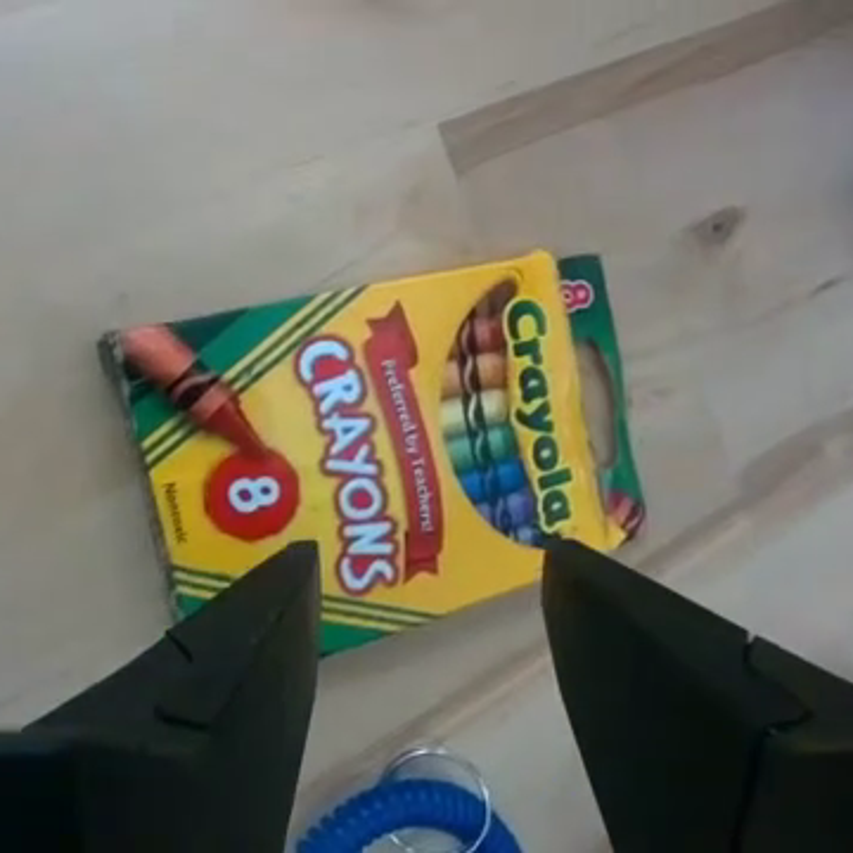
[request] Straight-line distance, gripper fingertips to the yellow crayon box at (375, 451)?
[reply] Around 4.8 centimetres.
